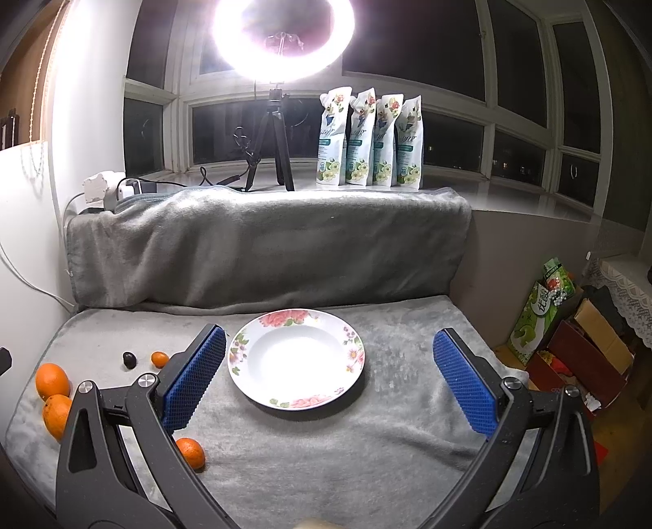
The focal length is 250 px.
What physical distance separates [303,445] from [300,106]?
119.0 cm

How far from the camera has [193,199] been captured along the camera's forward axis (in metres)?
0.362

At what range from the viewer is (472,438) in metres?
0.192

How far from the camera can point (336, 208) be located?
1.259ft

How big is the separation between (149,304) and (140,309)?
0.087ft

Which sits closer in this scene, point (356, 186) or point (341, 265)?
point (341, 265)

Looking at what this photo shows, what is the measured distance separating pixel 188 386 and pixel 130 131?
1.007 meters

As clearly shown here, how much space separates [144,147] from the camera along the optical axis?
2.506ft

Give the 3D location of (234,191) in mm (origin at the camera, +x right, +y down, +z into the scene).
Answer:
(-156, -110, 392)

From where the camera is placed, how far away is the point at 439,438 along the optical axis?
197mm

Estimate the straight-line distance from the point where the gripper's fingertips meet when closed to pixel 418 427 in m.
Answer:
0.208

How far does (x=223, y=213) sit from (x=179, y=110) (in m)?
0.931

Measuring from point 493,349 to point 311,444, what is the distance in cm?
71.6

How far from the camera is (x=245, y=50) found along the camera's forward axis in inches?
13.00

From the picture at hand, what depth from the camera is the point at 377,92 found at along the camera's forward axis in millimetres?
965

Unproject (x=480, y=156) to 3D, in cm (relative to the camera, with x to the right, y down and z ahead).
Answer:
(88.9, -58.6, 117.8)

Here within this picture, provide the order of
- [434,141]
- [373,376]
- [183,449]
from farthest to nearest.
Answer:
[434,141], [373,376], [183,449]

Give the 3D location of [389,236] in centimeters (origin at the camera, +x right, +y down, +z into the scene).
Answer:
(10.4, -3.5, 41.3)

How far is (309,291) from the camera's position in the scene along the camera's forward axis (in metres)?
0.441

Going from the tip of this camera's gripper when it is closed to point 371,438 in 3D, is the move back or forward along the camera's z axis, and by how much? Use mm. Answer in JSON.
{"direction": "forward", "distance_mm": 88}

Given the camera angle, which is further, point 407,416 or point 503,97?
point 503,97

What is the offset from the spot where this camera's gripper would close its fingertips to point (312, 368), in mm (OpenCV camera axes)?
(-22, 115, 188)

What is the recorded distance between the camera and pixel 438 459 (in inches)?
7.11

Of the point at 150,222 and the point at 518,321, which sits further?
the point at 518,321

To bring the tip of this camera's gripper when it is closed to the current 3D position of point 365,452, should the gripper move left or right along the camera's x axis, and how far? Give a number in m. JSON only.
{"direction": "right", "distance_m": 0.039}

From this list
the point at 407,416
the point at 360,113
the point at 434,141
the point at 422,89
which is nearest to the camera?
the point at 407,416

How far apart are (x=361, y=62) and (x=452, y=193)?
90.8 centimetres
